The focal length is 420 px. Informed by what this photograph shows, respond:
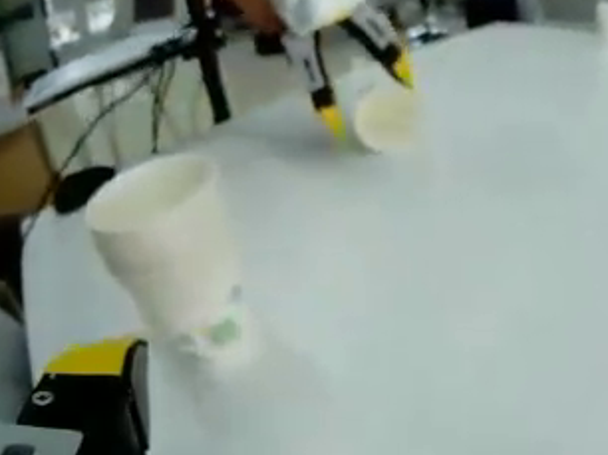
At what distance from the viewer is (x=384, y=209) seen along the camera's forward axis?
335 mm

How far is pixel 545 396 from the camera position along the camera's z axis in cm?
16.5

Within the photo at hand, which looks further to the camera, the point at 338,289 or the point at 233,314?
the point at 338,289

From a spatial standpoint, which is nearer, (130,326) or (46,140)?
(130,326)

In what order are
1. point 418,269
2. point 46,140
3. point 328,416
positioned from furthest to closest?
point 46,140, point 418,269, point 328,416

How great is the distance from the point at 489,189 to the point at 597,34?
0.793m

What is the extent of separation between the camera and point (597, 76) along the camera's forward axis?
49.7 centimetres

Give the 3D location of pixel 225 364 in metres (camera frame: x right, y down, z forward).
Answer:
(-0.047, 0.079, 0.230)

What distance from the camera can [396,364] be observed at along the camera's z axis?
21.0 centimetres

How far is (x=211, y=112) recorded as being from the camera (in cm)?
81.0

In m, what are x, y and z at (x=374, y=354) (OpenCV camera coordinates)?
(0.036, 0.070, 0.220)

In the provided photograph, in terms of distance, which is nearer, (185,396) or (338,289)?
(185,396)

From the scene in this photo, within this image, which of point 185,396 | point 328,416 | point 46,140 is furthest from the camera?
point 46,140

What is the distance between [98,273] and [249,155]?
9.02 inches

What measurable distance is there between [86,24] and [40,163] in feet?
15.519

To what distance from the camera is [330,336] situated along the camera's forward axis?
238 mm

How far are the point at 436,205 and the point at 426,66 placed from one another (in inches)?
18.23

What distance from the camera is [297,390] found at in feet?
0.696

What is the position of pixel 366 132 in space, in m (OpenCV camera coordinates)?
(0.064, -0.098, 0.422)

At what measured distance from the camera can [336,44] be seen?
4.847 metres

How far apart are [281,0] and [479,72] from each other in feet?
1.423

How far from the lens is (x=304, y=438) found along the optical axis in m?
0.186

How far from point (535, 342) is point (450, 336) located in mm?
47
